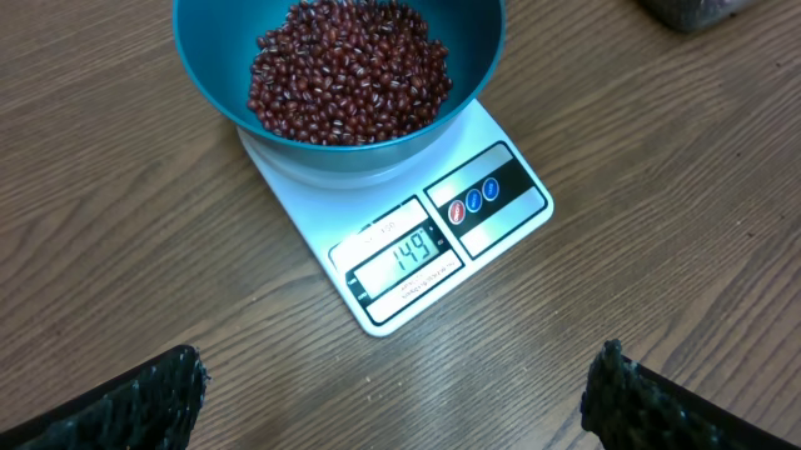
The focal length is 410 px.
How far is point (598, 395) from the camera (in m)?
0.097
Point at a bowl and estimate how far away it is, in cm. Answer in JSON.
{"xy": [218, 25], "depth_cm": 22.6}
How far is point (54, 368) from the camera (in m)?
0.239
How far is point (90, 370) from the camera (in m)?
0.239
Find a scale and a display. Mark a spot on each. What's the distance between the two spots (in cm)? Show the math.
Scale: pixel (404, 225), depth ≈ 25.7 cm
Display: pixel (404, 256), depth ≈ 25.3 cm
Difference across the image ≈ 1.9 cm
Depth difference = 25.7 - 25.3 = 0.4 cm
Distance = √(difference across the image² + depth difference²) = √(1.9² + 0.4²) = 1.9 cm
